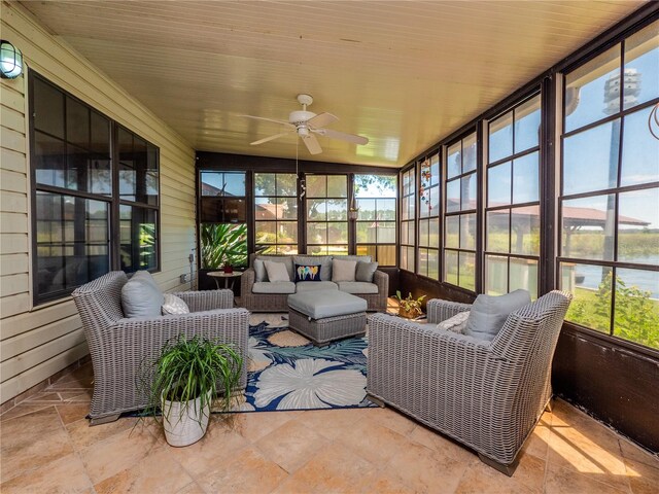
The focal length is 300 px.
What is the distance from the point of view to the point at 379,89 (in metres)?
2.88

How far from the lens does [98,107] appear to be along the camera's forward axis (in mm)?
2939

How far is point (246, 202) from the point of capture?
570 centimetres

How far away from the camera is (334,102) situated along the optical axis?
3.23m

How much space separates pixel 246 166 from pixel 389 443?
5.14 m

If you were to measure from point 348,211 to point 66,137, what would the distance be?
429 cm

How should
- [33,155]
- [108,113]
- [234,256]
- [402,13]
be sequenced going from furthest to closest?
[234,256]
[108,113]
[33,155]
[402,13]

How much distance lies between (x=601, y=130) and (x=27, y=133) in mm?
4102

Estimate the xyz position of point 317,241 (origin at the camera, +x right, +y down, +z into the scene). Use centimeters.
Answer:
(-24, -11, 591)

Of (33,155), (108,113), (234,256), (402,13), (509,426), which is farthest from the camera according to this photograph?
(234,256)

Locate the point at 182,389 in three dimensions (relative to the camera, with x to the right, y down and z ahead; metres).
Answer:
(-0.86, 0.84, 1.74)

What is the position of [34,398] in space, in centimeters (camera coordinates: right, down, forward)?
(-215, 111, 216)

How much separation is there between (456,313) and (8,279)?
3.23 m

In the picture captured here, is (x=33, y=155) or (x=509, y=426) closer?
(x=509, y=426)

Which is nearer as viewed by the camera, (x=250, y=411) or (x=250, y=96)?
(x=250, y=411)

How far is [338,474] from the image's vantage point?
1504mm

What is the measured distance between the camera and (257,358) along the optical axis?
2.87m

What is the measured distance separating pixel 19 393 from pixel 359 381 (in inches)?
97.5

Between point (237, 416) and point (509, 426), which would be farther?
point (237, 416)

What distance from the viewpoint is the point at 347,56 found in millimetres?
2365

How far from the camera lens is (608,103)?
2.02m

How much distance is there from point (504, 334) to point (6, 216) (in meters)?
3.19

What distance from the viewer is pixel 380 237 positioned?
598cm
